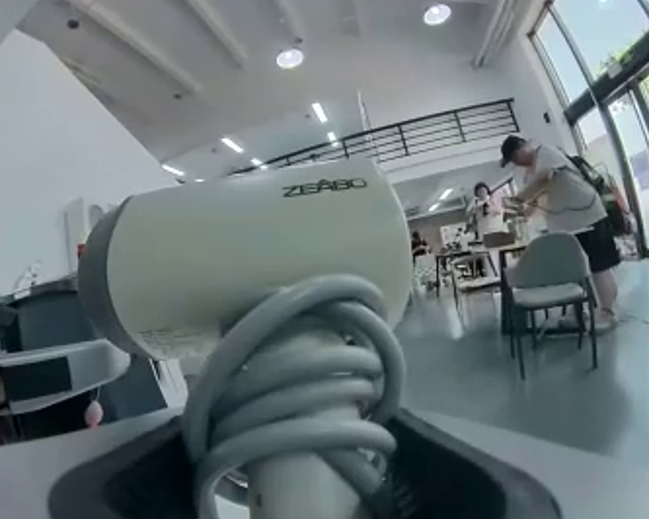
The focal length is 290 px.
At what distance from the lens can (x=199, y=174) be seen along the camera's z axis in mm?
7765

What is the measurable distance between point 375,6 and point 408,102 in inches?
76.42

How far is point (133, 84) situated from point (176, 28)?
1.625 meters

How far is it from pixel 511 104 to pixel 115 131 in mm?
6626

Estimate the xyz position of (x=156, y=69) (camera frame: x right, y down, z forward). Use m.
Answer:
(-3.314, -3.866, 4.775)

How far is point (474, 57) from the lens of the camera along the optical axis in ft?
16.292

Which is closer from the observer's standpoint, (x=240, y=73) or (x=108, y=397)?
(x=108, y=397)

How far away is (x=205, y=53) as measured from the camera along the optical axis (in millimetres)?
4971

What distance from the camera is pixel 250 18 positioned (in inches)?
175.35

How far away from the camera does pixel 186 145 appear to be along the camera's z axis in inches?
240.61

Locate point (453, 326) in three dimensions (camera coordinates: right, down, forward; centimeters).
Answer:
(126.2, 65.2, 272.1)

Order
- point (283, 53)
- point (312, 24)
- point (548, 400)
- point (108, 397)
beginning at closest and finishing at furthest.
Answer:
point (108, 397), point (548, 400), point (283, 53), point (312, 24)

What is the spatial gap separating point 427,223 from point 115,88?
8464mm

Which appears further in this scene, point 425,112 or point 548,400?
point 425,112

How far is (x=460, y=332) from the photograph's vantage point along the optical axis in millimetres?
2467

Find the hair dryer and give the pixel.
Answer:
(252, 258)

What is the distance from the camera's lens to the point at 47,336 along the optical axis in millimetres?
867

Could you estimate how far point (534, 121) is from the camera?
4.435 m
